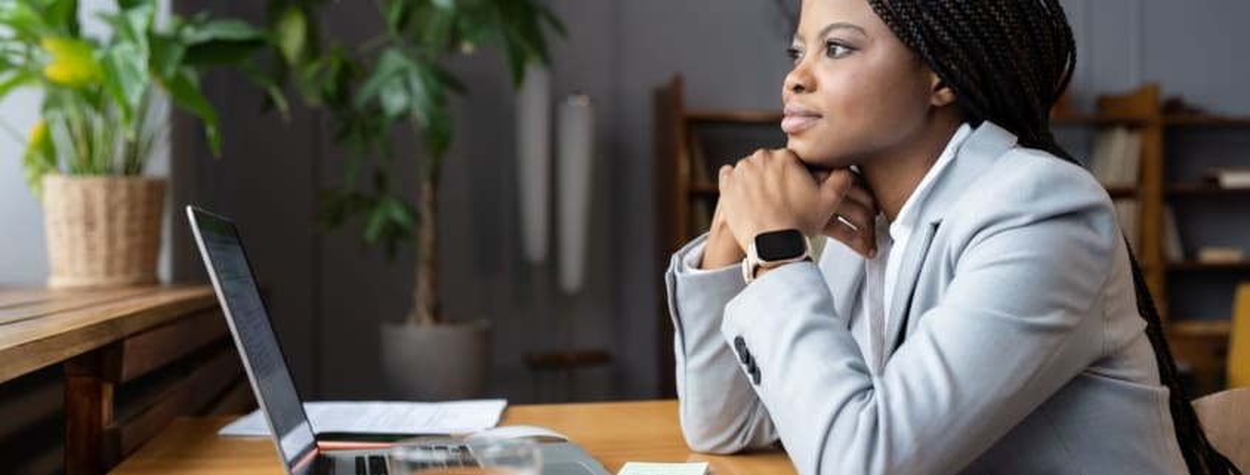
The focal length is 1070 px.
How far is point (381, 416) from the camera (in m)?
1.429
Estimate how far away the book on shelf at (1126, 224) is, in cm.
452.3
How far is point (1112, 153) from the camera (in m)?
4.527
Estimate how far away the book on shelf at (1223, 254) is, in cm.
460.9
